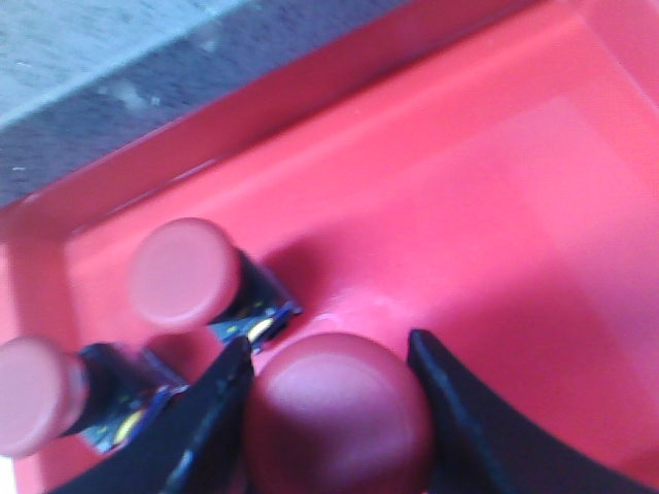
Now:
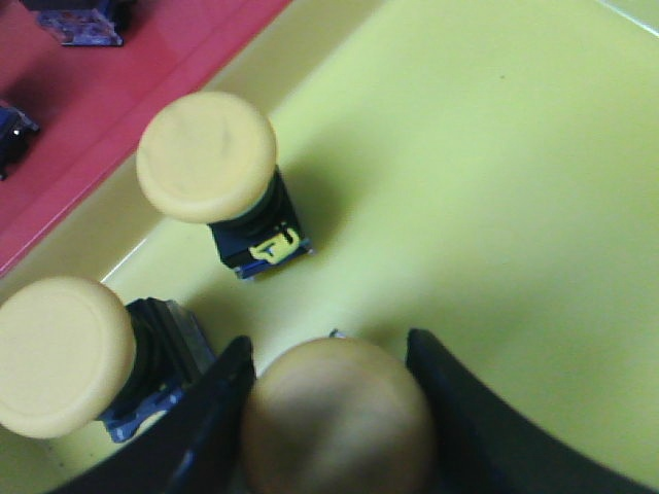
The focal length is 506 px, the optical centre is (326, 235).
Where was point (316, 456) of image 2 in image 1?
moved
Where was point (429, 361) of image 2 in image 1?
on the gripper
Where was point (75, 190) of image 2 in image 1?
out of view
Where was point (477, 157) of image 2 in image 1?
out of view
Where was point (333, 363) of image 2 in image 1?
moved
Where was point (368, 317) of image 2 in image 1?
out of view
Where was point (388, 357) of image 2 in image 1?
moved
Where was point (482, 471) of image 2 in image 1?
on the gripper
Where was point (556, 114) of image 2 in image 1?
out of view
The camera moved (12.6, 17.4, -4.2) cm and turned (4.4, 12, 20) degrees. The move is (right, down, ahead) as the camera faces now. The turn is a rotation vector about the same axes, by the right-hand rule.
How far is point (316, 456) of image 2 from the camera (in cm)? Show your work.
Match in image 1: it moved, so can't triangulate
Estimated depth ≈ 8.8 cm
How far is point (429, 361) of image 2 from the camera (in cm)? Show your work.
Match in image 1: it moves with the camera, so can't triangulate
Estimated depth ≈ 9.7 cm
